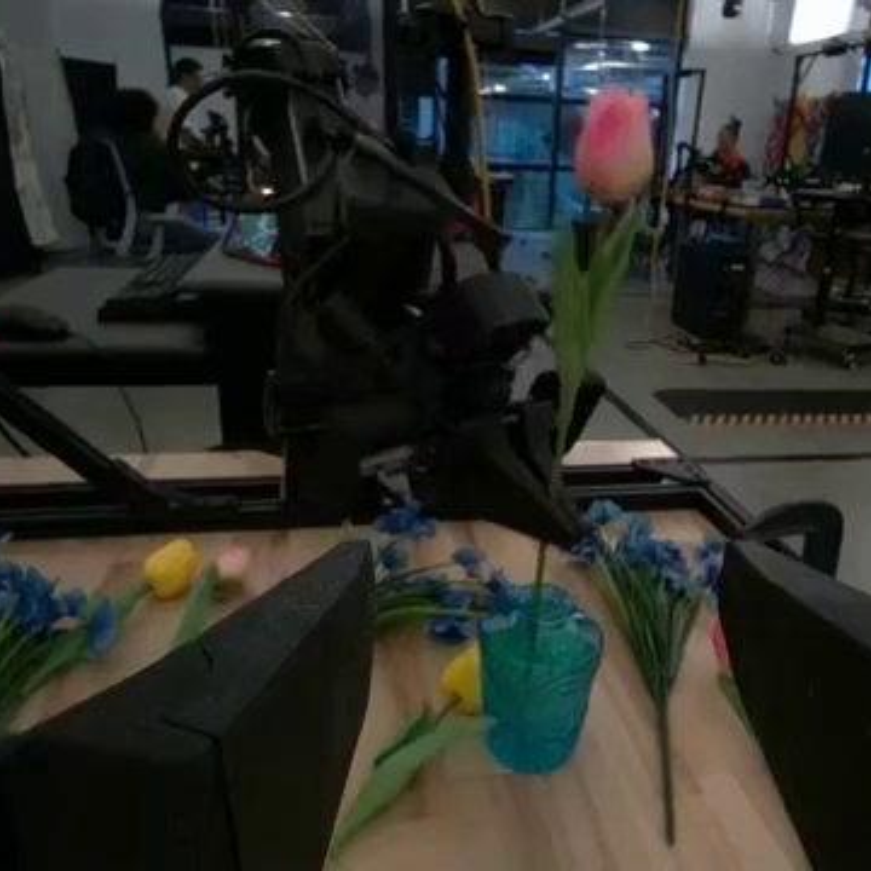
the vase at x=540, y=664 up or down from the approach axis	down
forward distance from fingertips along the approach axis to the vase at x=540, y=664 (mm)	247
